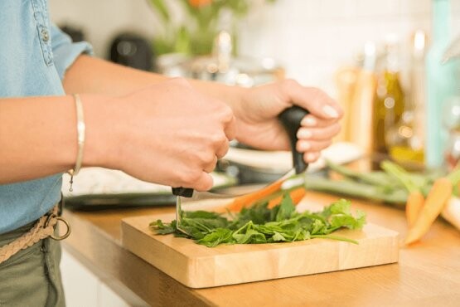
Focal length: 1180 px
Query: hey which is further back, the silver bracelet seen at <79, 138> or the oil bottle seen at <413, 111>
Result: oil bottle
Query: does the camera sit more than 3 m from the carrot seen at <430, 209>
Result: No.
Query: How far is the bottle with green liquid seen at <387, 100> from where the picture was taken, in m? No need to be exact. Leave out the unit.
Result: 2.2
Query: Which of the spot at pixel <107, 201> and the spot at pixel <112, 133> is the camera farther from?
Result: spot at pixel <107, 201>
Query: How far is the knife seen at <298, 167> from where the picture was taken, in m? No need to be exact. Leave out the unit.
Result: 1.5
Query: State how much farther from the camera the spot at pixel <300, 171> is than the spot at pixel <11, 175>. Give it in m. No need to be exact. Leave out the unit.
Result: 0.3
